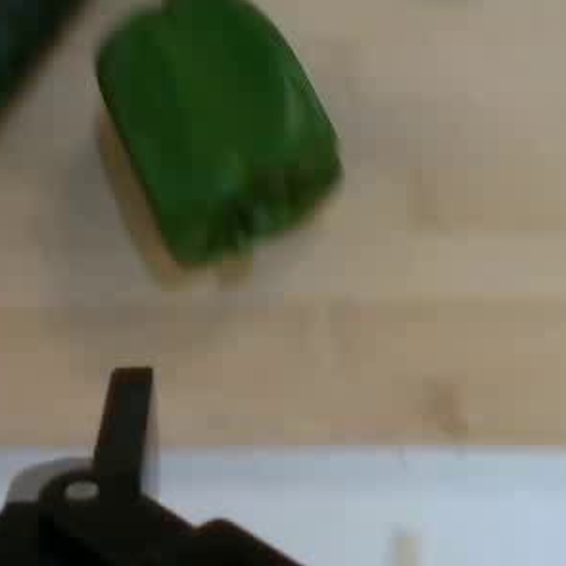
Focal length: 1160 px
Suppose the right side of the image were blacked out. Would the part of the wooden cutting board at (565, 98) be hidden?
yes
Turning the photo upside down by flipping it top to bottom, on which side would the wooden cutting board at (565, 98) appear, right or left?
right
